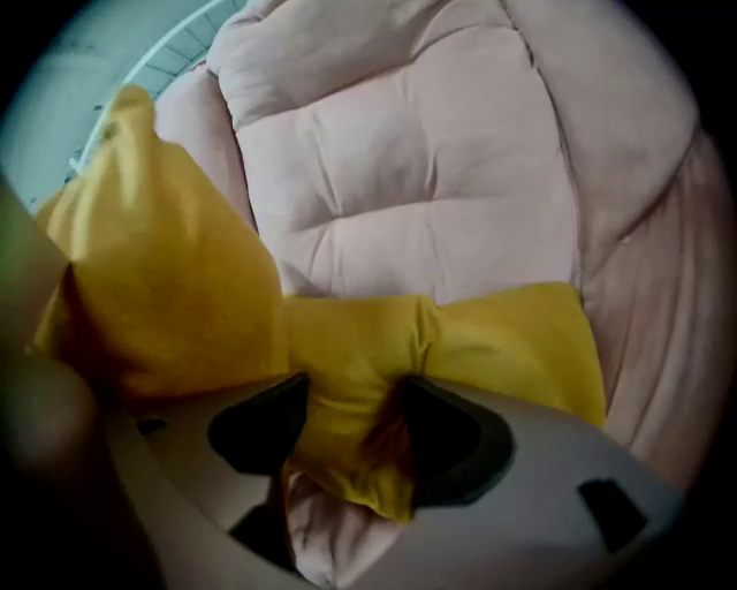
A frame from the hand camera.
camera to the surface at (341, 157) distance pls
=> About 14.1 cm
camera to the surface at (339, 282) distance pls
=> About 19.3 cm
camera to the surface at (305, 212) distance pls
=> About 17.7 cm
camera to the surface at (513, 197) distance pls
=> About 9.9 cm
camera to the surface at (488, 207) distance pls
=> About 11.5 cm
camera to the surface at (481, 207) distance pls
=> About 11.8 cm
